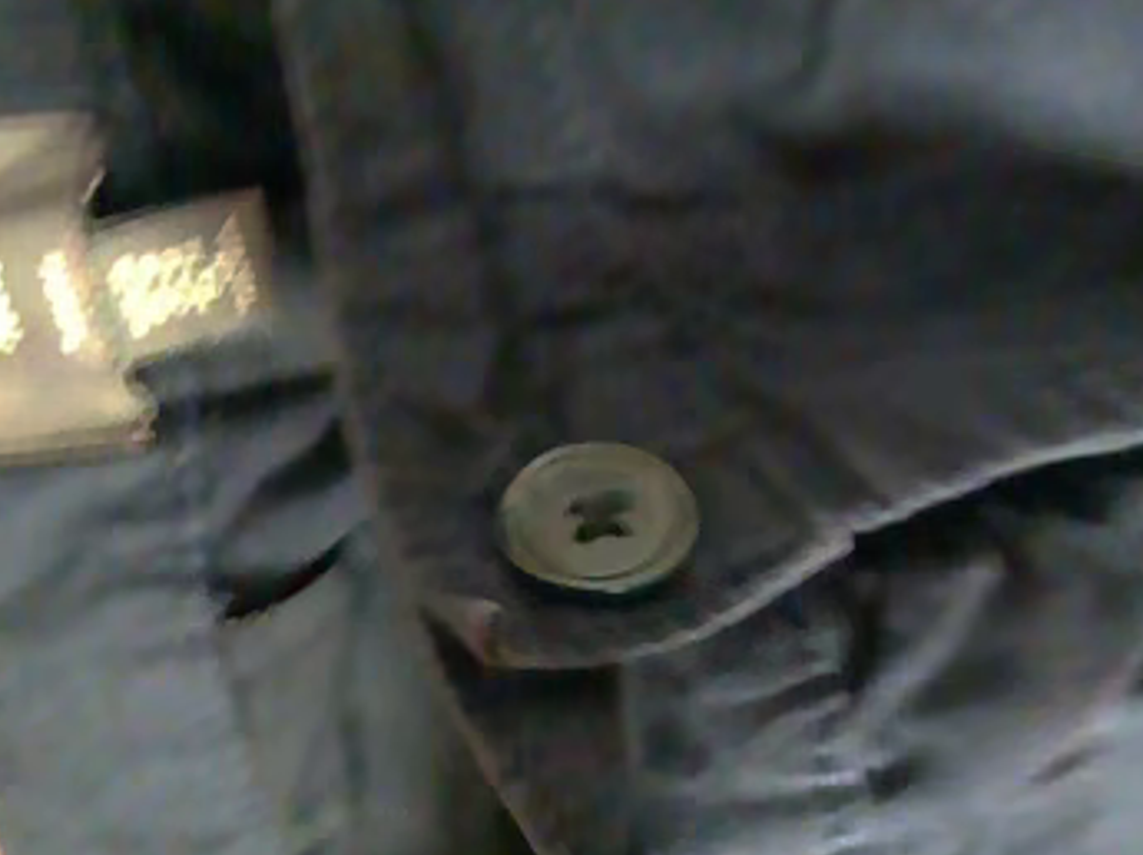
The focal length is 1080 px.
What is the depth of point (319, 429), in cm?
14.6
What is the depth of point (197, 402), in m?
0.141
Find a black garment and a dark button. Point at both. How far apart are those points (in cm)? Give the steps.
Black garment: at (1078, 253), depth ≈ 16.0 cm
Dark button: at (601, 515), depth ≈ 15.0 cm
Offset across the image ≈ 8.2 cm
Depth offset = 16.0 - 15.0 = 1.0 cm
Total distance = √(offset across the image² + depth offset²) = √(8.2² + 1.0²) = 8.3 cm
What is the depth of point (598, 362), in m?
0.154
